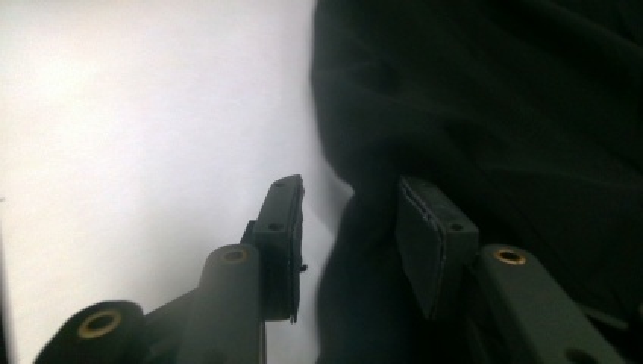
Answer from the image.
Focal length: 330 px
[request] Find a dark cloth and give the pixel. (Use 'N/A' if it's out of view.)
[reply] (493, 99)
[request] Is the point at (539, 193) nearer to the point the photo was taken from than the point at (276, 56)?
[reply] Yep
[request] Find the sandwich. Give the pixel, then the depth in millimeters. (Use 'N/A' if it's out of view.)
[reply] N/A
